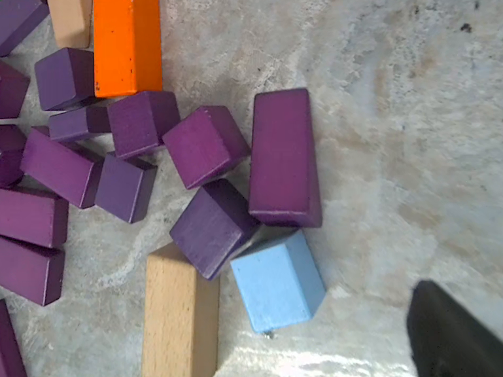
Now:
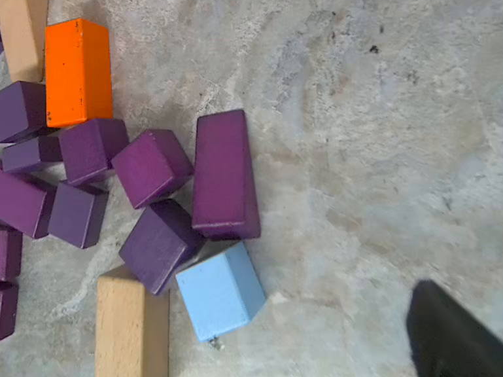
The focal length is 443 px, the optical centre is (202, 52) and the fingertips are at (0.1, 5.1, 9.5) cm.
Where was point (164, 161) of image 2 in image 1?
[219, 141]
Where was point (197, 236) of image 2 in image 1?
[252, 221]
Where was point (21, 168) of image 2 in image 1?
[68, 137]
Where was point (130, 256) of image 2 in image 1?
[181, 236]
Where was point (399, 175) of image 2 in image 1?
[489, 172]
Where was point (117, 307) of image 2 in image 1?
[167, 288]
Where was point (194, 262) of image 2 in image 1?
[250, 249]
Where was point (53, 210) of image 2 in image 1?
[101, 181]
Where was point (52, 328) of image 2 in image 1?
[98, 297]
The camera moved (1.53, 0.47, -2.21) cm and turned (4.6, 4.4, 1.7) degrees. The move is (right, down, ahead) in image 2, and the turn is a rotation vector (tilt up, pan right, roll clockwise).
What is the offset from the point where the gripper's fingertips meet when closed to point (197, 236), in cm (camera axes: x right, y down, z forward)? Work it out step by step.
Match in image 1: (252, 221)
Lens distortion: small
Corrected for the turn = (252, 221) rotated by (-4.6, -4.4, -1.7) degrees = (225, 261)
Disparity in x = 225 - 197 = 28 px
Pixels from centre = 225 - 202 = 23 px
Depth = (focal length * move right - pixels from centre * move ahead) / disparity = (443 * 1.53 - 23 * (-2.21)) / 28 = (677.79 - (-50.83)) / 28 = 728.62 / 28 = 26.0 cm
Right of the camera ~ -0.3 cm
Down from the camera ~ 10.1 cm
From the fingertips = (right, down, depth) - fingertips = (-0.3, 10.1, 26.0) - (0.1, 5.1, 9.5) = (-0.4, 5.0, 16.5) cm
If I closed now, would that point be between the fingertips? no
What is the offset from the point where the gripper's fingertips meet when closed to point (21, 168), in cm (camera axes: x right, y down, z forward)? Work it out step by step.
Match in image 1: (68, 137)
Lens distortion: small, but non-square pixels can throw off triangulation
Depth ~ 29.5 cm
Right of the camera ~ -12.0 cm
Down from the camera ~ 7.2 cm
From the fingertips = (right, down, depth) - fingertips = (-12.0, 7.2, 29.5) - (0.1, 5.1, 9.5) = (-12.1, 2.1, 20.0) cm
If I closed now, would that point be between the fingertips? no
